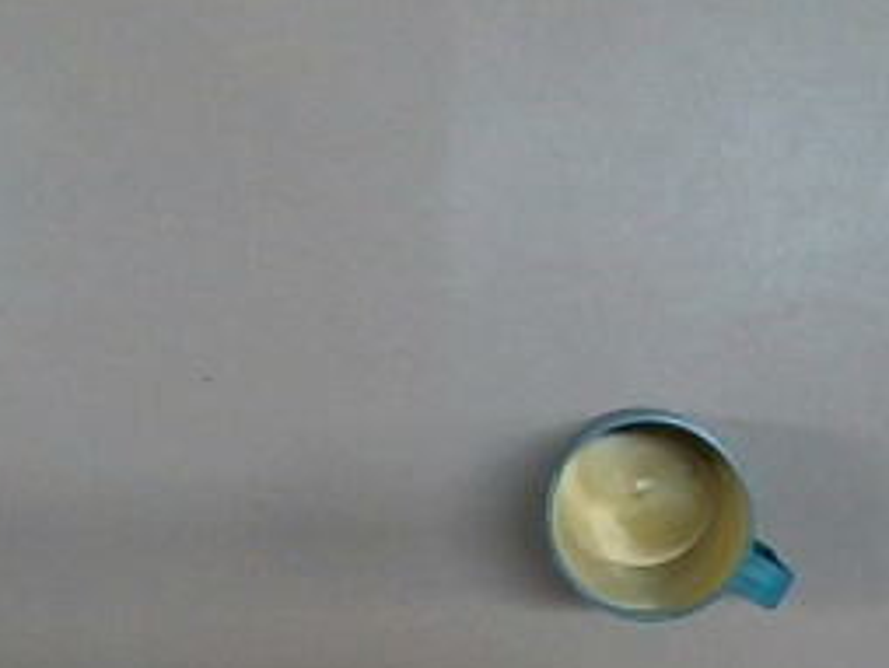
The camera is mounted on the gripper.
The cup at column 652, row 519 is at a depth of 60.9 cm.
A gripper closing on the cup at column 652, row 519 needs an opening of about 8.9 cm.
